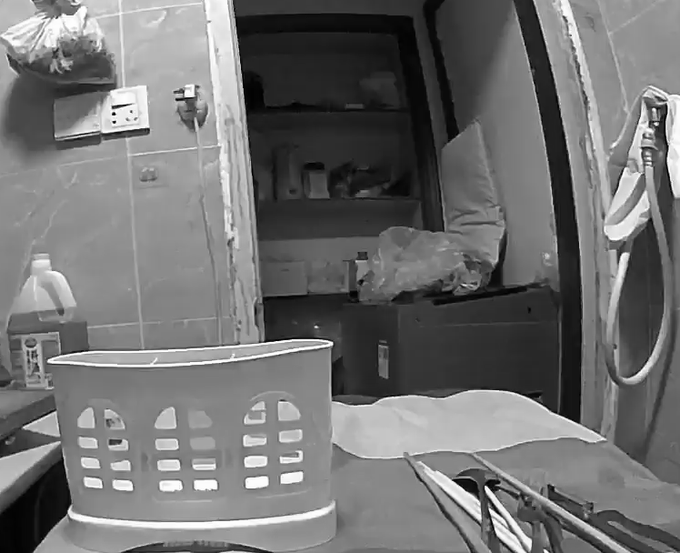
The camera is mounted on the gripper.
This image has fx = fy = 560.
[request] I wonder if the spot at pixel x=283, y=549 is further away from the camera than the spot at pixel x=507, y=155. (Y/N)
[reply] N
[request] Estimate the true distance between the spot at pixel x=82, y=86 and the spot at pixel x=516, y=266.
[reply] 4.4 ft
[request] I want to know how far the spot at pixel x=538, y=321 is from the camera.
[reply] 4.8 ft
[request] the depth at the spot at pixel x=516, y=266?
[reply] 5.7 ft
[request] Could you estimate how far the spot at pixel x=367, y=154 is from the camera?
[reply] 7.6 ft
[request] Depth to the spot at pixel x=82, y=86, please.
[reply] 2.9 ft
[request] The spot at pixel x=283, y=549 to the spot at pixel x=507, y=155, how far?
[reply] 5.3 ft
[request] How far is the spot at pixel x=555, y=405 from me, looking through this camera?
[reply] 4.8 ft
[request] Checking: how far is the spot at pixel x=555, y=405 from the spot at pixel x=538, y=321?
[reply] 0.8 ft
